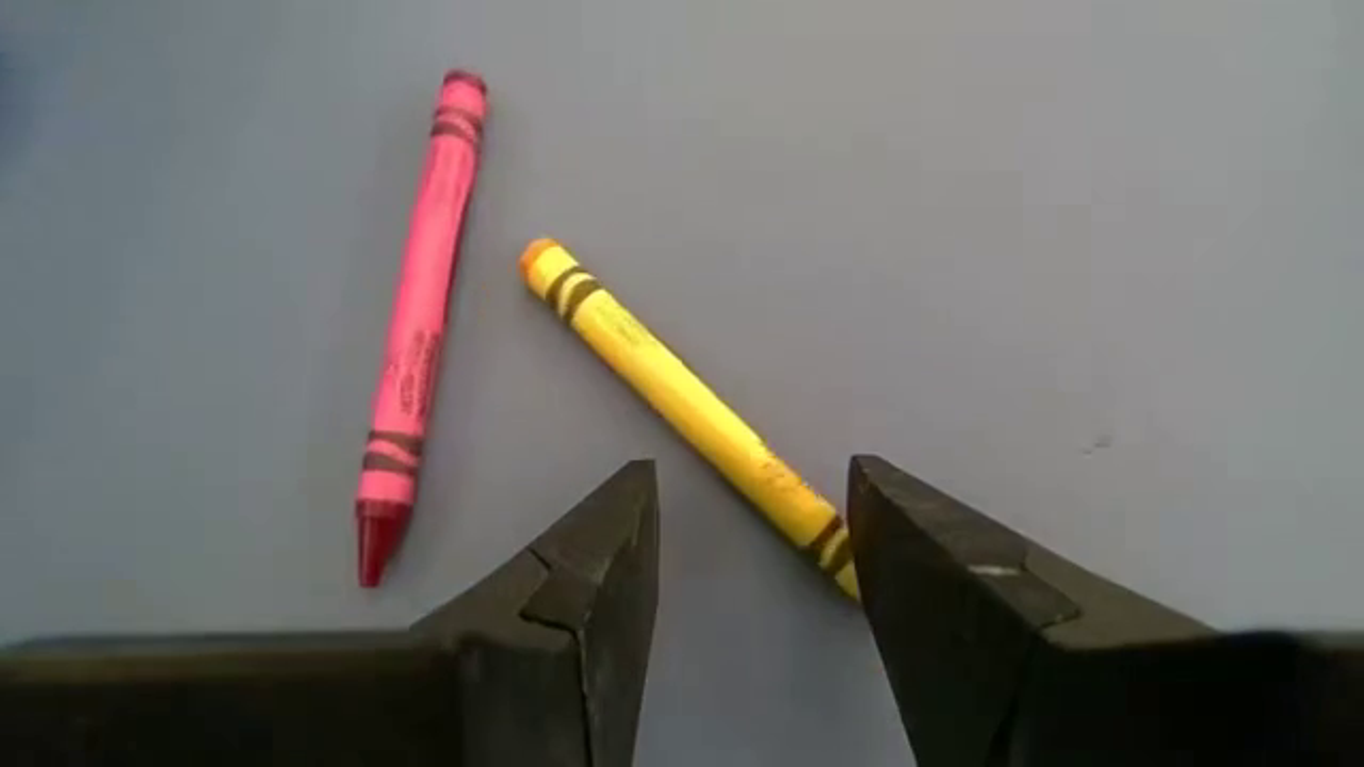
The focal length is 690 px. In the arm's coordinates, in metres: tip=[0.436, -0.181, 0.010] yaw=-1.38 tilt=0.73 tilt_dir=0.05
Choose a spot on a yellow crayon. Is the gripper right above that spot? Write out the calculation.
Yellow crayon: at (683, 405)
Going straight down, the gripper lands at: (738, 503)
Error right in the picture ≈ -0.010 m
Error up in the picture ≈ 0.016 m
Picture right, in the arm's axes = (cos(yaw), sin(yaw)) = (cos(-1.38), sin(-1.38)) = (0.190, -0.982)
Picture up, in the arm's axes = (-sin(yaw), cos(yaw)) = (0.982, 0.190)
Move = error right · picture right + error up · picture up = -0.010 · (0.190, -0.982) + 0.016 · (0.982, 0.190) = (0.014, 0.013) m
Goal = tip + move = (0.436, -0.181) + (0.014, 0.013) = (0.450, -0.168) m
Distance to move = √(0.014² + 0.013²) = 0.019 m
Lined up (within 0.02 m)? 0.019 < 0.02, so yes
